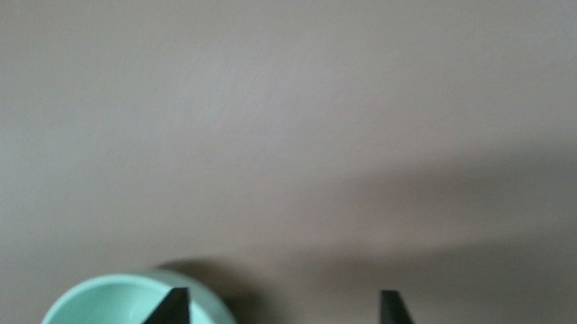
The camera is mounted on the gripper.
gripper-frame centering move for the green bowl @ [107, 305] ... Left 5.0 inches, then down 1.8 inches
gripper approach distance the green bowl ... 3.4 inches
